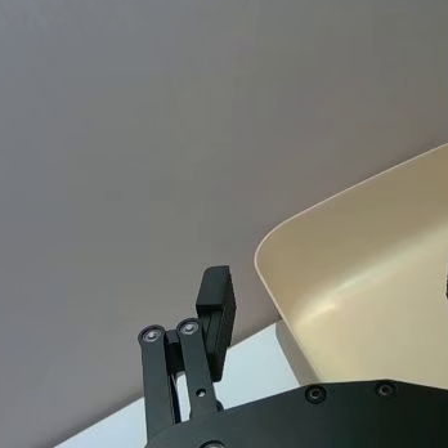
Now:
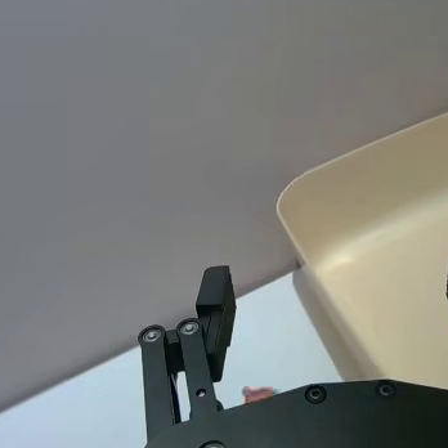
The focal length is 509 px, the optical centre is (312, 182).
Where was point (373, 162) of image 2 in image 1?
[351, 208]
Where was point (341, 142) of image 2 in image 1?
[318, 189]
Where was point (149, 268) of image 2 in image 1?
[128, 326]
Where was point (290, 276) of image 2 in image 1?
[273, 327]
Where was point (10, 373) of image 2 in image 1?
out of view
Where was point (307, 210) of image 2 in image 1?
[286, 259]
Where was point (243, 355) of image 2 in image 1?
hidden
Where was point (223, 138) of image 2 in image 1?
[199, 192]
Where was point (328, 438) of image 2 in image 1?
on the gripper
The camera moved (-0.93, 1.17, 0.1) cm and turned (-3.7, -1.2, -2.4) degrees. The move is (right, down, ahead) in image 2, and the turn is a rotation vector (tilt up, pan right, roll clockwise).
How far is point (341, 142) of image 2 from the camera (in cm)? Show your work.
Match in image 1: (318, 189)
Lens distortion: small
Corrected for the turn = (318, 189) rotated by (3.7, 1.2, 2.4) degrees = (329, 157)
Parallax in y = 157 − 142 = 15 px
Pixels from centre = 157 − 182 = -25 px
Depth = (focal length × move down − pixels from centre × move ahead) ÷ parallax = (509 × 1.17 − (-25) × 0.1) ÷ 15 = (595.53 − (-2.5)) ÷ 15 = 598.03 ÷ 15 = 39.9 cm
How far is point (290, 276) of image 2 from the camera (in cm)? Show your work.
Match in image 1: (273, 327)
Lens distortion: small
Corrected for the turn = (273, 327) rotated by (3.7, 1.2, 2.4) degrees = (279, 290)
Parallax in y = 290 − 276 = 14 px
Pixels from centre = 290 − 182 = 108 px
Depth = (focal length × move down − pixels from centre × move ahead) ÷ parallax = (509 × 1.17 − 108 × 0.1) ÷ 14 = (595.53 − 10.8) ÷ 14 = 584.73 ÷ 14 = 41.8 cm
